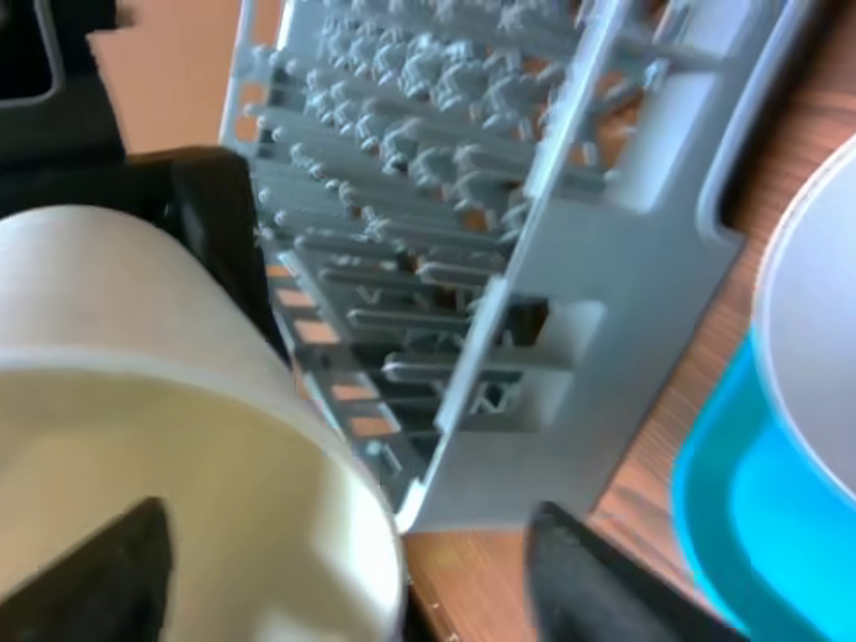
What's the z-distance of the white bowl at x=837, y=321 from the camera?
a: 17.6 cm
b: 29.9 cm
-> a
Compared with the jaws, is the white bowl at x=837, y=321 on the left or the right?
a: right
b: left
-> a
